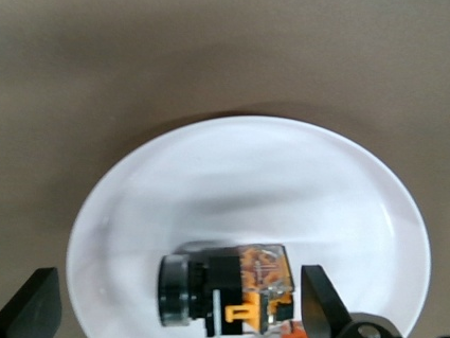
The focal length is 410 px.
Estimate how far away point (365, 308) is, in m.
0.230
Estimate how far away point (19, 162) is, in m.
0.214
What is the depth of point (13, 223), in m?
0.226
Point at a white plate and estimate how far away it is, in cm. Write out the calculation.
Position in the image: (243, 178)
Opposite edges: (66, 275), (415, 206)
Span in the image = sqrt((415 - 66)^2 + (275 - 206)^2) = 356 px
Actual span: about 17.8 cm
Depth = focal length * actual span / span in the image = 410 * 17.8 / 356 = 20.5 cm
